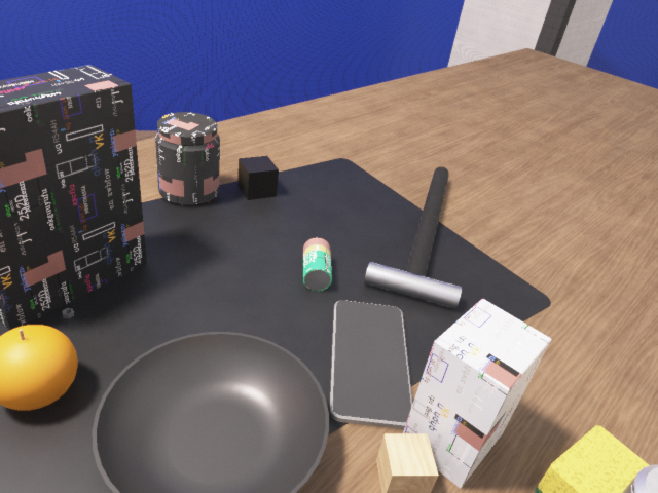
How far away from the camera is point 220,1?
8.043 feet

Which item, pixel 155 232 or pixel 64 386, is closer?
pixel 64 386

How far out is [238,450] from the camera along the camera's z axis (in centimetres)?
43.5

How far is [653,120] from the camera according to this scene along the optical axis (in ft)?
4.257

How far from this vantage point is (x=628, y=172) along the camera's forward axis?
102.0cm

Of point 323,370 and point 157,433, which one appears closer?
point 157,433

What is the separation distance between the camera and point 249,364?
490 millimetres

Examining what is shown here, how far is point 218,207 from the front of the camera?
733 mm

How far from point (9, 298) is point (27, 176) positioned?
0.396ft

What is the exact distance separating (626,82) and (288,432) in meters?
1.564

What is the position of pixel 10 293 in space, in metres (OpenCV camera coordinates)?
(-0.293, 0.043, 0.491)

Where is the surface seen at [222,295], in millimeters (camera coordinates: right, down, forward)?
(-118, 54, 590)

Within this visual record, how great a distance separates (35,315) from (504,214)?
645mm

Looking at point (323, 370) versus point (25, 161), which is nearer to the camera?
point (25, 161)

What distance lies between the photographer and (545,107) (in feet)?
4.181

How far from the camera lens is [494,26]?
2309mm

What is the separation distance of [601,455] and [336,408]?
0.221 metres
